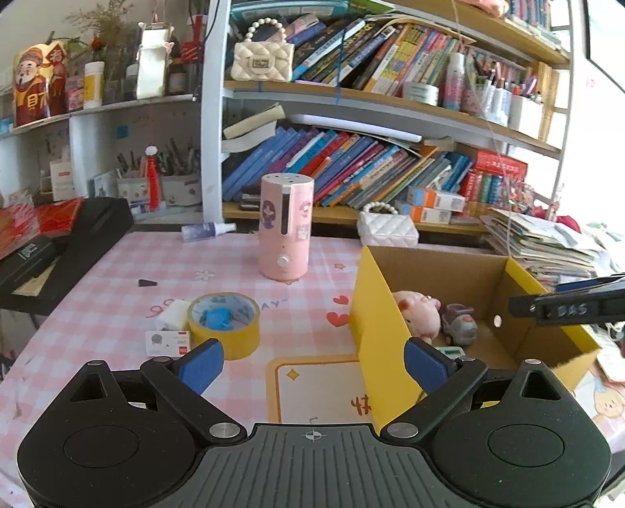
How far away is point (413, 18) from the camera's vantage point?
53.4 cm

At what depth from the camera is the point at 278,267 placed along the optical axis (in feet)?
1.61

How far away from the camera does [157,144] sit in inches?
31.99

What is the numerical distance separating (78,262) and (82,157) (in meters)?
0.40

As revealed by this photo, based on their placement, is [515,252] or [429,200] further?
[429,200]

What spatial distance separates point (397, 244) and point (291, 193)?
0.29 meters

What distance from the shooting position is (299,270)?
1.662 ft

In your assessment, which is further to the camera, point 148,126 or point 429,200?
point 148,126

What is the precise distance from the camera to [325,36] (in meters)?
0.55

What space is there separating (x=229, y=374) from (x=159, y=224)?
513 mm

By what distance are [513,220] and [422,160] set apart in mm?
267

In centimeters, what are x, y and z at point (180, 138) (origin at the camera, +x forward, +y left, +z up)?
(80.8, 39.7, 35.1)

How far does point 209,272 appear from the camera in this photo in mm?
503

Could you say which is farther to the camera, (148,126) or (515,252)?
(148,126)

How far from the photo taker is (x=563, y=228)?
1.920ft

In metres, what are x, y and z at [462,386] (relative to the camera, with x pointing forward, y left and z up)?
(0.073, -0.043, -0.037)

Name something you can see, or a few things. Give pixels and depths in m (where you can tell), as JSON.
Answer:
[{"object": "yellow tape roll", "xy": [225, 325]}, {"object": "white quilted purse", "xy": [389, 230], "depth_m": 0.628}, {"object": "pink cylinder humidifier", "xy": [285, 244], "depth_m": 0.471}]

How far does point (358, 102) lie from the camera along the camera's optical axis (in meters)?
0.63
